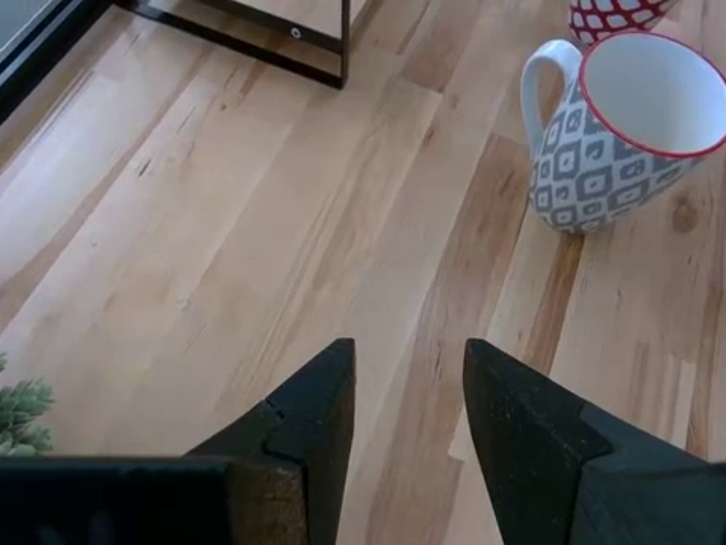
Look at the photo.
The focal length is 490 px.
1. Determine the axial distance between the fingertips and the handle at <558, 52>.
That'd be 20 centimetres.
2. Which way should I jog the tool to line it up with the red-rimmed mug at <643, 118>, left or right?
From what I can see, right.
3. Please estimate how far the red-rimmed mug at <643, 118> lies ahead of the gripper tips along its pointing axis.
21 centimetres.
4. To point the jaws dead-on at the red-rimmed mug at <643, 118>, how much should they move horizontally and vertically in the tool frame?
You'd move 15 centimetres to the right and 4 centimetres up.
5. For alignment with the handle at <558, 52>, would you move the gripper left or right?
That's right.
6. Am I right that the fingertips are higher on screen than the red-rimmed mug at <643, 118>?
No.
